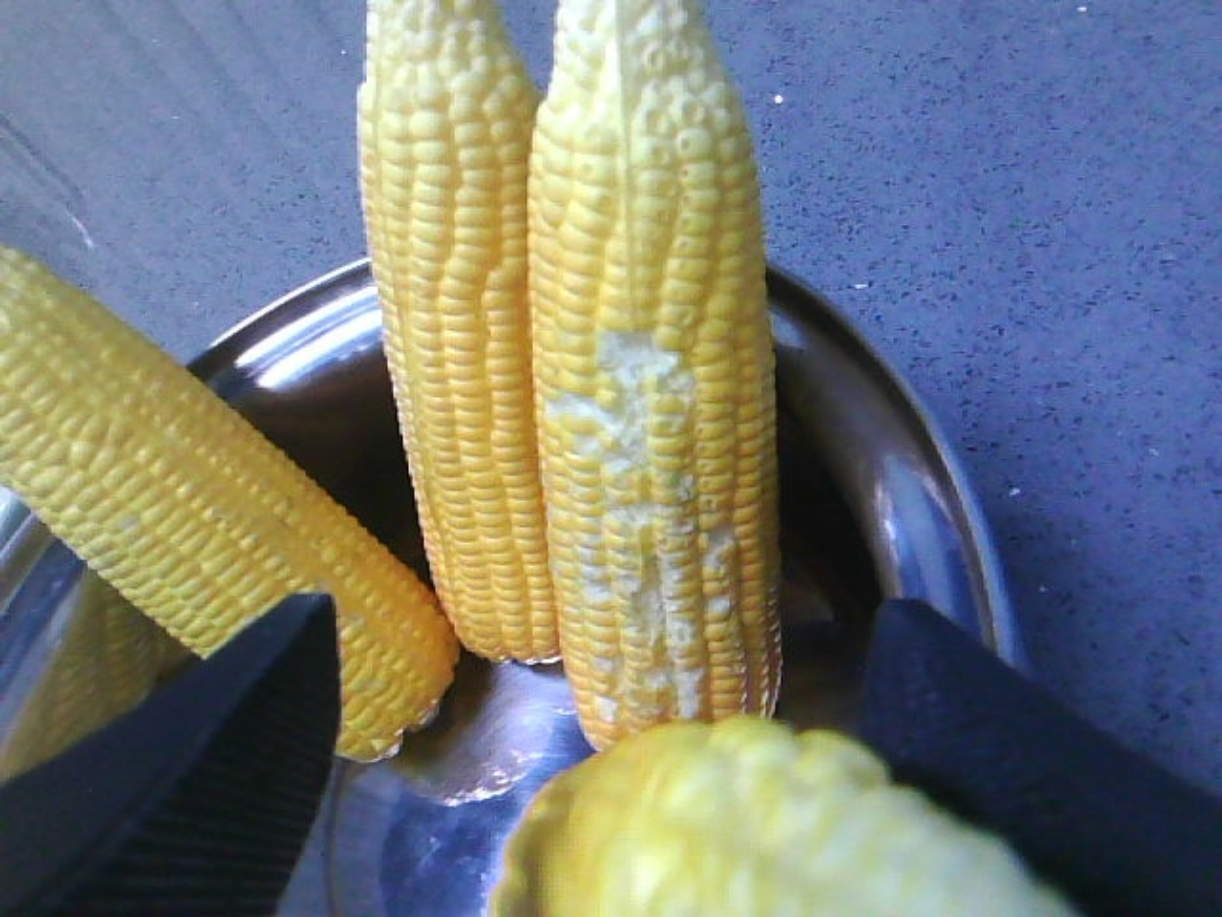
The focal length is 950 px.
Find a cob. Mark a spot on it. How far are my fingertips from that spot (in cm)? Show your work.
Where the fingertips would meet: pixel (611, 666), depth ≈ 12.0 cm
Cob: pixel (655, 411), depth ≈ 17.4 cm
Forward = object depth - fingertip depth = 17.4 - 12.0 = 5.4 cm
Right of the fingertips ≈ 0.8 cm
Down from the fingertips ≈ -3.3 cm
Distance = sqrt(forward^2 + right^2 + down^2) = sqrt(5.4^2 + 0.8^2 + (-3.3)^2) = 6.4 cm
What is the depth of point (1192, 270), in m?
0.328
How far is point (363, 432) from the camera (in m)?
0.272
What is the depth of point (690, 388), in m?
0.173
